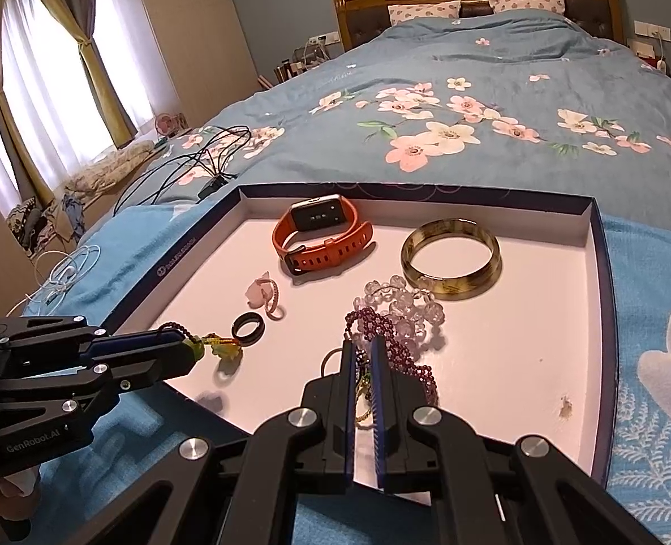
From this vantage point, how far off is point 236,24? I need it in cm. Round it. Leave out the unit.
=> 226
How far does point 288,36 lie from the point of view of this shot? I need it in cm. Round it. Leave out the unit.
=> 223
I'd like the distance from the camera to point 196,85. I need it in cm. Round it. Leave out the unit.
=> 218
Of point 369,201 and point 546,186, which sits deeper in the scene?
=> point 546,186
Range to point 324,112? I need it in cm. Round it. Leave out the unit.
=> 66
